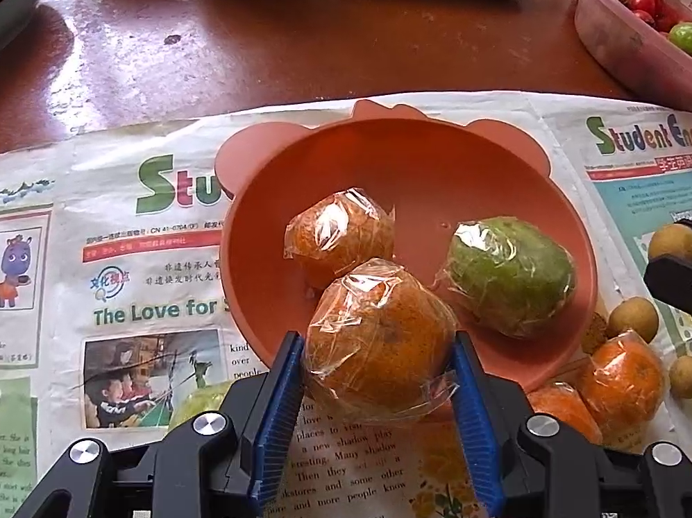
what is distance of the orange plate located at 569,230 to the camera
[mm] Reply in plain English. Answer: The orange plate located at 569,230 sits about 187mm away.
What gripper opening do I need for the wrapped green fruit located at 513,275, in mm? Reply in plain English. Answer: 51mm wide.
